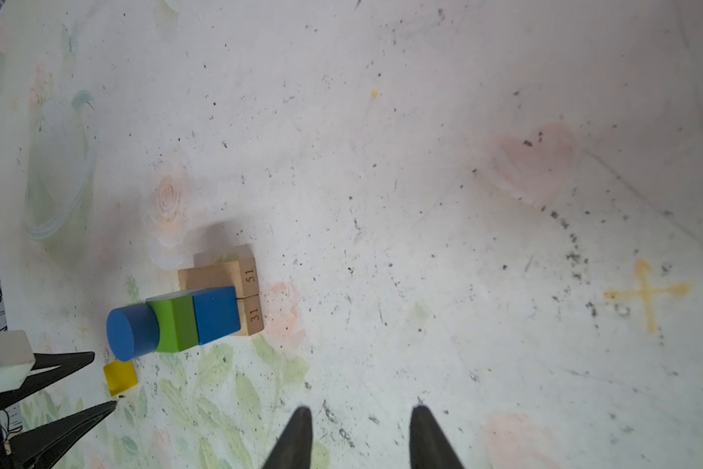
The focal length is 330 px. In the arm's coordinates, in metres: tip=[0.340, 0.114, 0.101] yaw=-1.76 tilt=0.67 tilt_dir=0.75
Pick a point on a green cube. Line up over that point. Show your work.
Green cube: pixel (171, 306)
Where the gripper would land: (450, 327)
Gap right in the picture ≈ -0.148 m
Gap up in the picture ≈ 0.002 m
Picture right, in the arm's axes = (cos(yaw), sin(yaw)) = (cos(-1.76), sin(-1.76)) = (-0.188, -0.982)
Picture up, in the arm's axes = (-sin(yaw), cos(yaw)) = (0.982, -0.188)
Move = gap right × picture right + gap up × picture up = -0.148 × (-0.188, -0.982) + 0.002 × (0.982, -0.188) = (0.030, 0.145) m
New position = tip + move = (0.340, 0.114) + (0.030, 0.145) = (0.370, 0.259) m
Distance to move = √(0.030² + 0.145²) = 0.148 m
Lined up before the move (within 0.02 m)? 0.148 ≥ 0.02, so no
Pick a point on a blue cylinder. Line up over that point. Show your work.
Blue cylinder: pixel (132, 326)
Where the gripper would land: (450, 327)
Gap right in the picture ≈ -0.161 m
Gap up in the picture ≈ -0.008 m
Picture right, in the arm's axes = (cos(yaw), sin(yaw)) = (cos(-1.76), sin(-1.76)) = (-0.188, -0.982)
Picture up, in the arm's axes = (-sin(yaw), cos(yaw)) = (0.982, -0.188)
Move = gap right × picture right + gap up × picture up = -0.161 × (-0.188, -0.982) + (-0.008) × (0.982, -0.188) = (0.022, 0.160) m
New position = tip + move = (0.340, 0.114) + (0.022, 0.160) = (0.362, 0.274) m
Distance to move = √(0.022² + 0.160²) = 0.162 m
Lined up before the move (within 0.02 m)? 0.162 ≥ 0.02, so no
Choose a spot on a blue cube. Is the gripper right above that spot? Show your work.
Blue cube: pixel (214, 302)
Where the gripper would land: (450, 327)
Gap right in the picture ≈ -0.146 m
Gap up in the picture ≈ -0.002 m
Picture right, in the arm's axes = (cos(yaw), sin(yaw)) = (cos(-1.76), sin(-1.76)) = (-0.188, -0.982)
Picture up, in the arm's axes = (-sin(yaw), cos(yaw)) = (0.982, -0.188)
Move = gap right × picture right + gap up × picture up = -0.146 × (-0.188, -0.982) + (-0.002) × (0.982, -0.188) = (0.025, 0.144) m
New position = tip + move = (0.340, 0.114) + (0.025, 0.144) = (0.365, 0.258) m
Distance to move = √(0.025² + 0.144²) = 0.146 m
Lined up (within 0.02 m)? 0.146 ≥ 0.02, so no
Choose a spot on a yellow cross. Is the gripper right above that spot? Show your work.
Yellow cross: pixel (679, 289)
Where the gripper would land: (450, 327)
Gap right in the picture ≈ 0.085 m
Gap up in the picture ≈ 0.029 m
Picture right, in the arm's axes = (cos(yaw), sin(yaw)) = (cos(-1.76), sin(-1.76)) = (-0.188, -0.982)
Picture up, in the arm's axes = (-sin(yaw), cos(yaw)) = (0.982, -0.188)
Move = gap right × picture right + gap up × picture up = 0.085 × (-0.188, -0.982) + 0.029 × (0.982, -0.188) = (0.012, -0.089) m
New position = tip + move = (0.340, 0.114) + (0.012, -0.089) = (0.352, 0.025) m
Distance to move = √(0.012² + (-0.089)²) = 0.090 m
Lined up (within 0.02 m)? 0.090 ≥ 0.02, so no
